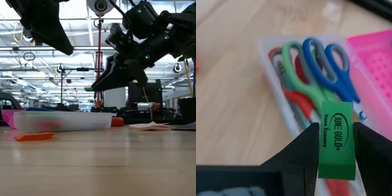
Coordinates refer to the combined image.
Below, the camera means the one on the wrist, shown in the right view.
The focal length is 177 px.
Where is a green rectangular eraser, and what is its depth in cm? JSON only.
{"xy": [336, 140], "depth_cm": 9.8}
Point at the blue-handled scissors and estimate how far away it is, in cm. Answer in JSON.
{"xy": [328, 63], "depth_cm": 21.7}
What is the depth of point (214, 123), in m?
0.17
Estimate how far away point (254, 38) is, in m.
0.25
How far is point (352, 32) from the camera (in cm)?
35.7
